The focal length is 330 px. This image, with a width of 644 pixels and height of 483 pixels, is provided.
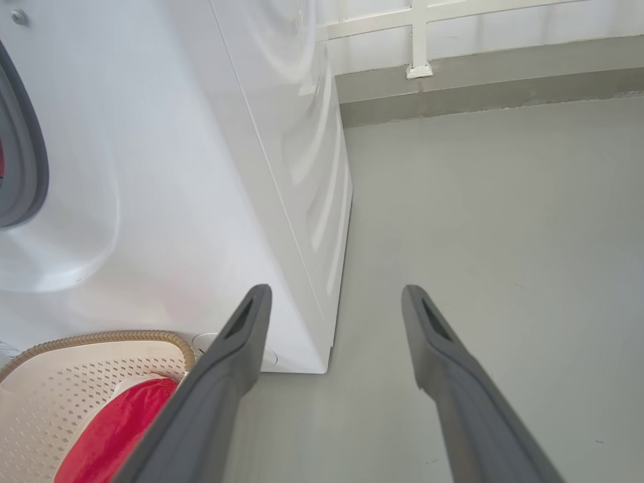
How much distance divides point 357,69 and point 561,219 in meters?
0.806

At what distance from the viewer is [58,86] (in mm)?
213

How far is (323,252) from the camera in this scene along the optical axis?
17.68 inches

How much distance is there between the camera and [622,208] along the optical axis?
568 mm

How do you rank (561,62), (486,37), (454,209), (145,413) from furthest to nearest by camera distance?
(486,37)
(561,62)
(454,209)
(145,413)

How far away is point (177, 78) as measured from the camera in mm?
184

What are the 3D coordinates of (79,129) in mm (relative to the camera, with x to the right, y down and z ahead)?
(-169, -77, 232)

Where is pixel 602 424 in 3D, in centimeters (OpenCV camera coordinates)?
(32.0, 20.8, 34.5)

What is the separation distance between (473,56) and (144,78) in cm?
112.0

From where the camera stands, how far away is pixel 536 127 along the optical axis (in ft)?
2.657

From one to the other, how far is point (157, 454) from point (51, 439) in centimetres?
56.1

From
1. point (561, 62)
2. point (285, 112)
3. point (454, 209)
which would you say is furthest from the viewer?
point (561, 62)

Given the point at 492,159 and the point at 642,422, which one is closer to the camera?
the point at 642,422

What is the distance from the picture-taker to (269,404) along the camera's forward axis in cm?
43.9

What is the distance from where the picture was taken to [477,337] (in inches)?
17.75

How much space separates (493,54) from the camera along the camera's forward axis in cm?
102.3

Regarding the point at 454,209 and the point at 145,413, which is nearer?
the point at 145,413

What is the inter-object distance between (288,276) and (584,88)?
96.9 cm

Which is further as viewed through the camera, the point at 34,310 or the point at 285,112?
the point at 34,310

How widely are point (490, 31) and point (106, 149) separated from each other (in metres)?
1.181

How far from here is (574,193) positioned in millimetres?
620

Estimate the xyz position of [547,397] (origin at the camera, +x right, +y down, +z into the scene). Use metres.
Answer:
(0.274, 0.189, 0.377)

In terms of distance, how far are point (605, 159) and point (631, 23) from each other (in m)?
0.630
